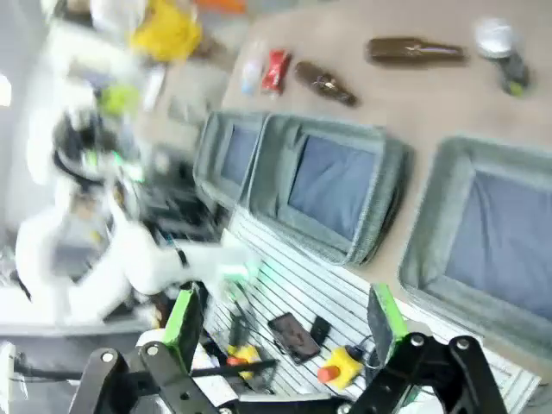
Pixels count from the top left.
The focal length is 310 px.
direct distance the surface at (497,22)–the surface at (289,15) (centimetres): 69.9
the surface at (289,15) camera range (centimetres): 81.1
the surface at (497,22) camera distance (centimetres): 25.8
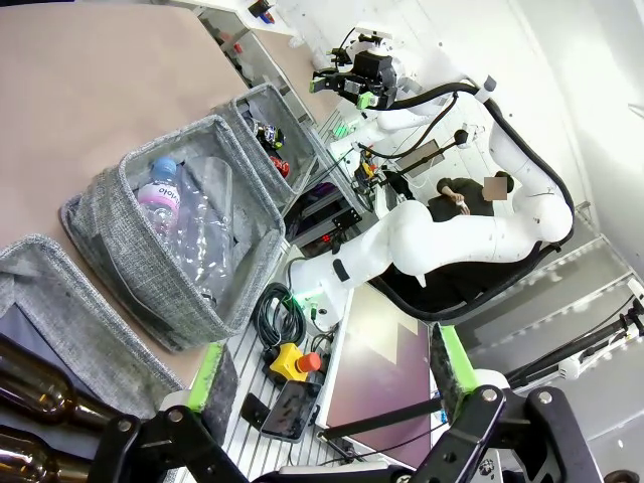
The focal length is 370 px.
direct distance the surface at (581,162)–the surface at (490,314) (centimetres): 193.4
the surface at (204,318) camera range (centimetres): 35.1
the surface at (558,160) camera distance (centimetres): 324.9
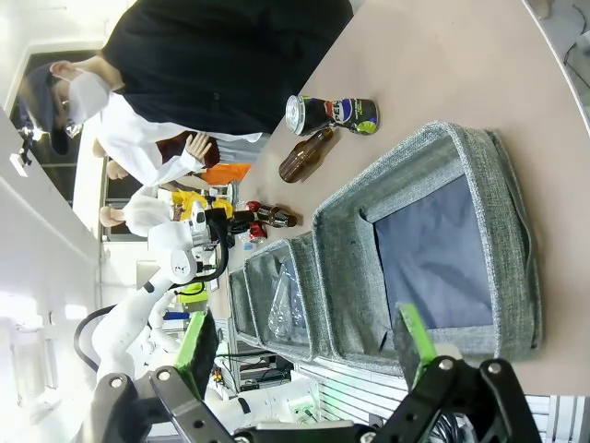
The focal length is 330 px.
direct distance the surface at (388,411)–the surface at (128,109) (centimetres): 124.1
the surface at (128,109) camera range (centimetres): 105.2
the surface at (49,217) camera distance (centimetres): 298.6
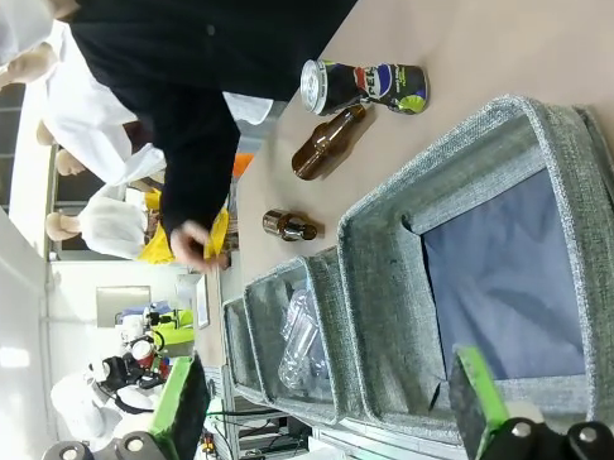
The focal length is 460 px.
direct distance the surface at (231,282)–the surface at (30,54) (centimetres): 200.2
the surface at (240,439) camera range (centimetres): 250.1
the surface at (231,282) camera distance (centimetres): 285.2
